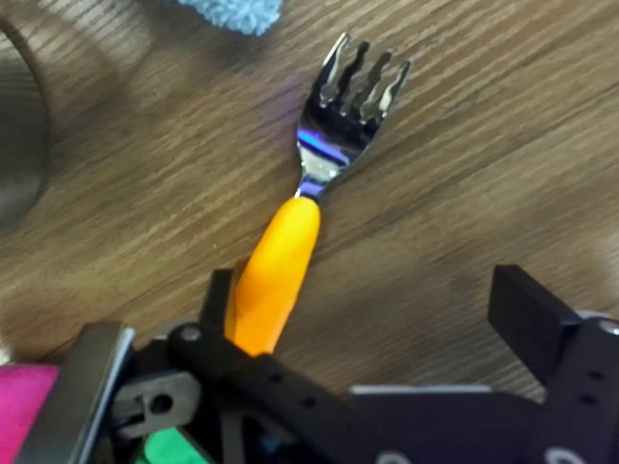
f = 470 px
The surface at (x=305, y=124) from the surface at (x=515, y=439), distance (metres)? 0.112 metres
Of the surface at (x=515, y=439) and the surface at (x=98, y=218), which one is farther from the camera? the surface at (x=98, y=218)
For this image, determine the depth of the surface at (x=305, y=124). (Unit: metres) 0.161 metres
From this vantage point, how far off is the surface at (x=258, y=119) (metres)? 0.165 metres
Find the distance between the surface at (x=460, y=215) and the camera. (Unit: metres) 0.182 metres
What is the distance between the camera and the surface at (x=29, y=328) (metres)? 0.184 metres
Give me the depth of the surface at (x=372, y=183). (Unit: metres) 0.175 metres
